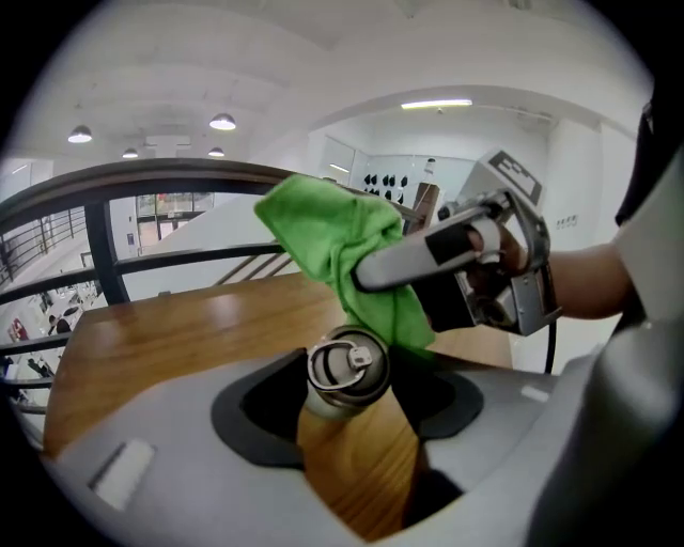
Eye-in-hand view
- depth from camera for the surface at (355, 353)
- Roughly 0.08m.
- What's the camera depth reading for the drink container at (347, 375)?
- The depth is 0.08m.
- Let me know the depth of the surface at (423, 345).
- The surface at (423, 345) sits about 0.10m away.
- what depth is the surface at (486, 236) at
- Looks like 0.08m.
